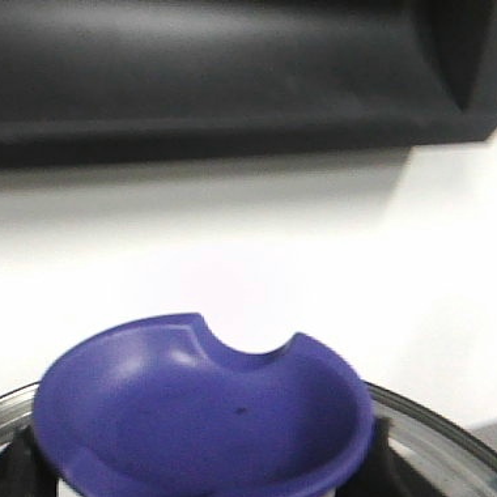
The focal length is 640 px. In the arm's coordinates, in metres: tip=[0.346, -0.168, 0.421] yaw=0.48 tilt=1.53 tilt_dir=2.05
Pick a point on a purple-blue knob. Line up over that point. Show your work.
Purple-blue knob: at (204, 438)
Spot straight below the gripper: (199, 471)
Offset right in the picture ≈ 0.000 m
Offset up in the picture ≈ 0.002 m
Picture right, in the arm's axes = (cos(yaw), sin(yaw)) = (cos(0.48), sin(0.48)) = (0.887, 0.462)
Picture up, in the arm's axes = (-sin(yaw), cos(yaw)) = (-0.462, 0.887)
Move = offset right · picture right + offset up · picture up = 0.000 · (0.887, 0.462) + 0.002 · (-0.462, 0.887) = (-0.001, 0.002) m
Goal = tip + move = (0.346, -0.168) + (-0.001, 0.002) = (0.345, -0.166) m
Distance to move = √((-0.001)² + 0.002²) = 0.002 m
Lined up already (within 0.02 m)? 0.002 < 0.02, so yes
